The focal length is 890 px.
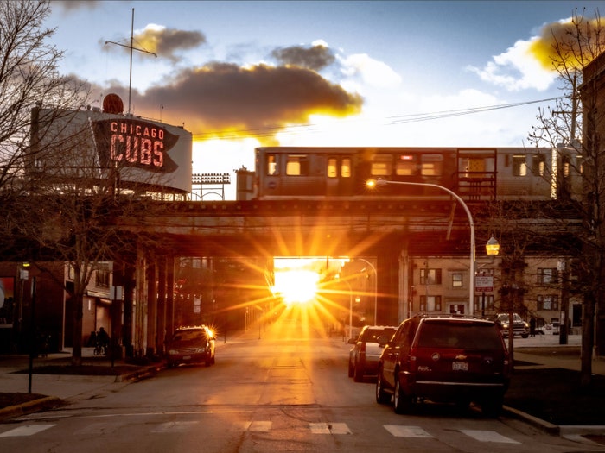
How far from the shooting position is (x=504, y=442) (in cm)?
1334

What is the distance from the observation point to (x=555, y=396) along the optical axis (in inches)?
802

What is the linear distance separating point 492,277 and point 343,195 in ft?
59.9

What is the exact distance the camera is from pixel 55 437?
44.6ft

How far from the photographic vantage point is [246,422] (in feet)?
49.9

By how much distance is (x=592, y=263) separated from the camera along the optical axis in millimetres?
21053

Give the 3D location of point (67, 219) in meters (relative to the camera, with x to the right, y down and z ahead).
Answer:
(-7.84, -0.23, 29.84)

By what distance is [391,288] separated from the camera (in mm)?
56692

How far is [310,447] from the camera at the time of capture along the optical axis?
39.8ft

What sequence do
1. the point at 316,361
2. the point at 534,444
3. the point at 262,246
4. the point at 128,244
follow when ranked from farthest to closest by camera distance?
1. the point at 262,246
2. the point at 316,361
3. the point at 128,244
4. the point at 534,444

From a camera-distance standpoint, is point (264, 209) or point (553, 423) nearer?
point (553, 423)

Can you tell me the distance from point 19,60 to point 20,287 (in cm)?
3558

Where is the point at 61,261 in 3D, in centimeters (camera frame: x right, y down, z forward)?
(-1043, 150, 3868)

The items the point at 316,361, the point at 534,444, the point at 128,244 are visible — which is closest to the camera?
the point at 534,444

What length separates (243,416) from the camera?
53.8 ft

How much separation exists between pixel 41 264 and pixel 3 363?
22.7ft

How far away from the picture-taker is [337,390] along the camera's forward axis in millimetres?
23554

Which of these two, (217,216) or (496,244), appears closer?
(496,244)

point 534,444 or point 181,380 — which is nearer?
point 534,444

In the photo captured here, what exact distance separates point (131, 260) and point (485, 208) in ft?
55.3

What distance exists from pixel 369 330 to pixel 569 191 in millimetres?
7627

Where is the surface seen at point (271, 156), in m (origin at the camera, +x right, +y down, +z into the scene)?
(-1.52, -3.46, 44.02)

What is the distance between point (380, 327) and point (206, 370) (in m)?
9.97
